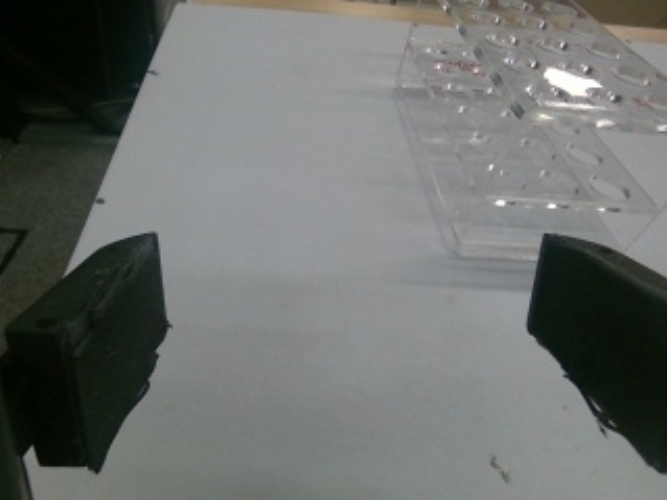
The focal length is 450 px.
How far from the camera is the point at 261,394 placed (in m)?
0.148

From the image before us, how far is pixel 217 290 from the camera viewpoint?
0.174 metres

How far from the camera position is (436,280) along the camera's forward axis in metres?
0.196

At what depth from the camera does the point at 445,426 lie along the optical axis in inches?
5.97

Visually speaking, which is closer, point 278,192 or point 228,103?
point 278,192

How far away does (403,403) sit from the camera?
0.155 meters

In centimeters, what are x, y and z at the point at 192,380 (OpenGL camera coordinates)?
(-4.7, -4.3, -14.7)

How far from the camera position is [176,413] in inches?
5.47

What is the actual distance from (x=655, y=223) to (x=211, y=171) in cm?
23.0

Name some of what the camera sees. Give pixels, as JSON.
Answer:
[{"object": "clear rack", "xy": [534, 134]}]

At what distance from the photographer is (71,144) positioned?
1279mm

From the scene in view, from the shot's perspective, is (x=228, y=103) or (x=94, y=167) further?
(x=94, y=167)

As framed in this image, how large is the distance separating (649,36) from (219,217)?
1.771ft

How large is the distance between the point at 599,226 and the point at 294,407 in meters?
0.169

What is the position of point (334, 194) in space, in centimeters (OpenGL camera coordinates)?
(0.0, 2.7, -22.4)

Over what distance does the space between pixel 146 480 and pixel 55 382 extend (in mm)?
81

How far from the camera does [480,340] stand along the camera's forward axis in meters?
0.178

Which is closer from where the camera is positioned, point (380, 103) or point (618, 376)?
point (618, 376)
